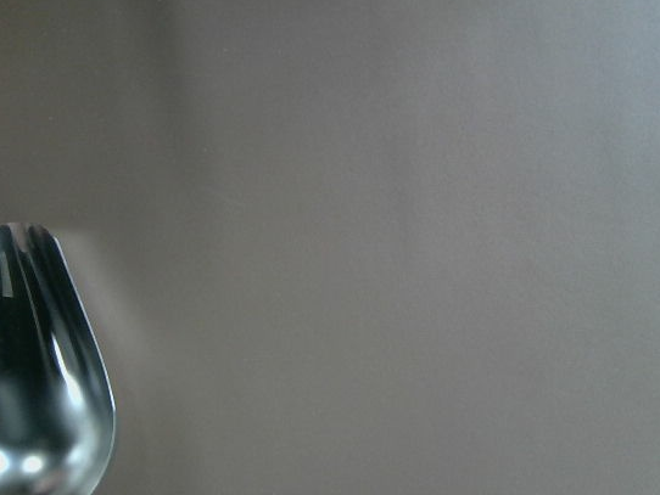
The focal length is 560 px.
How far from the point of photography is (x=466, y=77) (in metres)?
0.307

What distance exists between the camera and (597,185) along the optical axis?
1.037 feet

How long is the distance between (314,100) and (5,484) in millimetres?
241

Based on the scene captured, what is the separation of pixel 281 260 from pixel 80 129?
4.87 inches

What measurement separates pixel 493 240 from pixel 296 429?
0.495 ft

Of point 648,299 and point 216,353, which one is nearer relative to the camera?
point 216,353

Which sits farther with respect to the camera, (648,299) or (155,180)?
(648,299)

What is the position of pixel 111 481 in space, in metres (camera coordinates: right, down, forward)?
(-0.117, 0.126, 0.298)

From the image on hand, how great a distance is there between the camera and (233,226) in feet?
0.982

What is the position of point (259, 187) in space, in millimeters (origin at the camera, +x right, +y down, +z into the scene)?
(-37, -32, 300)

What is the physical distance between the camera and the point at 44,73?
28.7cm

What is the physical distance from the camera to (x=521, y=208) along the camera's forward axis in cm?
31.3

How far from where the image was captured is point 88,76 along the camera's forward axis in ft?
0.949

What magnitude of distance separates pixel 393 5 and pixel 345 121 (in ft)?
0.217

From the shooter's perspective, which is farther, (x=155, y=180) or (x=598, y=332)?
(x=598, y=332)

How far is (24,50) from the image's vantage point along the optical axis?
0.938ft

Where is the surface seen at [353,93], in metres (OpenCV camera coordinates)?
(0.013, -0.082, 0.302)

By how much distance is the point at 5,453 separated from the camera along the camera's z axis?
0.260m

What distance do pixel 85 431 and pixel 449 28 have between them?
0.908 feet

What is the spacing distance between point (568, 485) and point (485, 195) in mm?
174

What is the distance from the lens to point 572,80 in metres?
0.312
